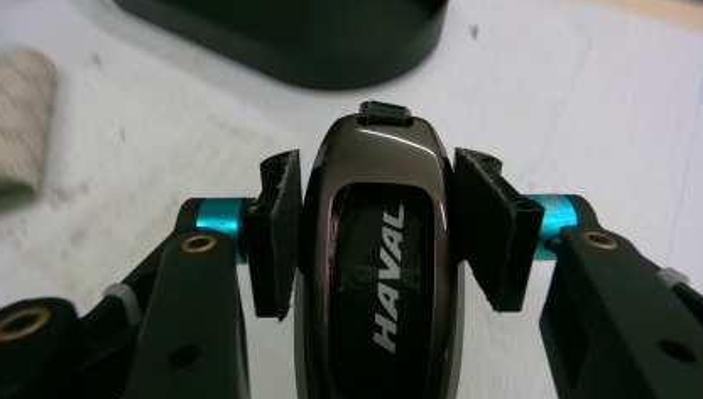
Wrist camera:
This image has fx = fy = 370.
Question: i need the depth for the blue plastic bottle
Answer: I don't see the blue plastic bottle anywhere in the frame.

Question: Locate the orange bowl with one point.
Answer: I can't tell, because I don't see any orange bowl.

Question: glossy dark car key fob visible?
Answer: yes

